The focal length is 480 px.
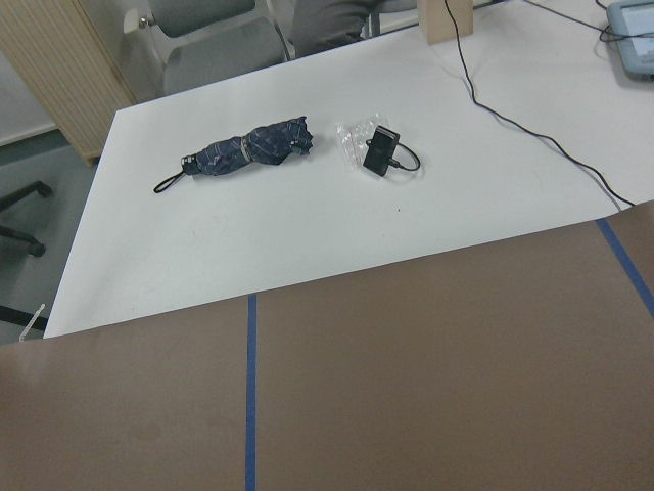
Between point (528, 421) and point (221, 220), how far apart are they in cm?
57.4

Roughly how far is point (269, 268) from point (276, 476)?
0.340 m

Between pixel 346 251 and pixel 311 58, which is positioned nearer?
pixel 346 251

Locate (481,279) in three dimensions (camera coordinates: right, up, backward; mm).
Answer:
(165, -34, -509)

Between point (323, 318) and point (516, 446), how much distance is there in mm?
226

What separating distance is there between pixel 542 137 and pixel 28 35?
175.9 centimetres

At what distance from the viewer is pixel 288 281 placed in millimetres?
701

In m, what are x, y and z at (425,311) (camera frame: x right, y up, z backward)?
(0.104, -0.067, -0.504)

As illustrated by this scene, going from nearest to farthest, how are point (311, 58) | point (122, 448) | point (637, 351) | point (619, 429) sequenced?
point (619, 429)
point (637, 351)
point (122, 448)
point (311, 58)

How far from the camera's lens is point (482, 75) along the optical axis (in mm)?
886

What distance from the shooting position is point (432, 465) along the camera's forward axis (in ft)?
1.359

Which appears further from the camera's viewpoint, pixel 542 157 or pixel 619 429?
pixel 542 157

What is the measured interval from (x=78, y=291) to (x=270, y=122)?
0.473 metres

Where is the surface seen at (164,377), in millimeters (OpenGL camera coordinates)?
(-183, -145, -534)

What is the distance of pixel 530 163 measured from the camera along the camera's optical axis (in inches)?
28.71

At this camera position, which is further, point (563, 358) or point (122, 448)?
point (122, 448)

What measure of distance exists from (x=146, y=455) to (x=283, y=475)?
0.492ft

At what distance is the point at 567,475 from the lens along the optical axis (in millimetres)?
385

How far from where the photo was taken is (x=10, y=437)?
0.535 metres

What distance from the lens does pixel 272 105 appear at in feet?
3.262

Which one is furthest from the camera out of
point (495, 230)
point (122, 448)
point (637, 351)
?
point (495, 230)

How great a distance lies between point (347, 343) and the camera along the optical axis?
50.4 cm

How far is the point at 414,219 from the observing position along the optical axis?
0.716m
